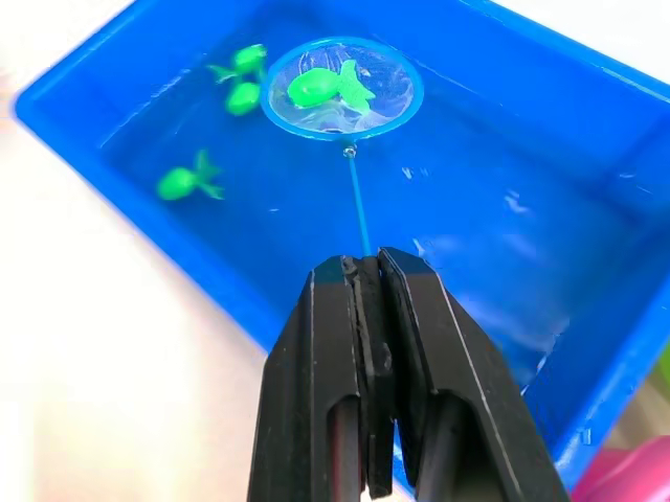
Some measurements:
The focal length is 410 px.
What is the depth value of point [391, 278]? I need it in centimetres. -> 7.6cm
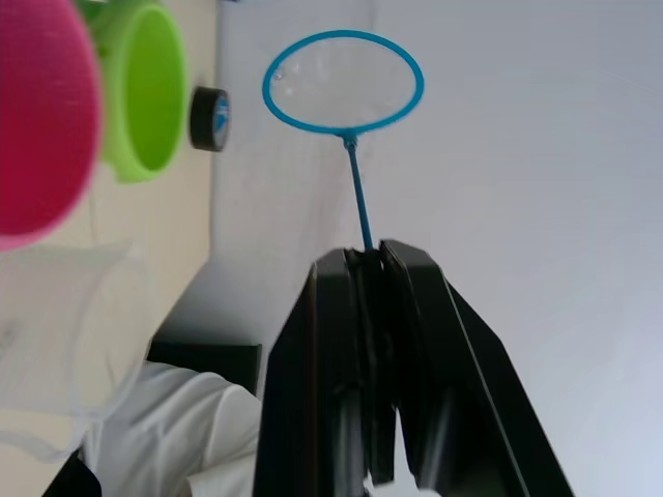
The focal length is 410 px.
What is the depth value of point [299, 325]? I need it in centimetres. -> 6.7cm
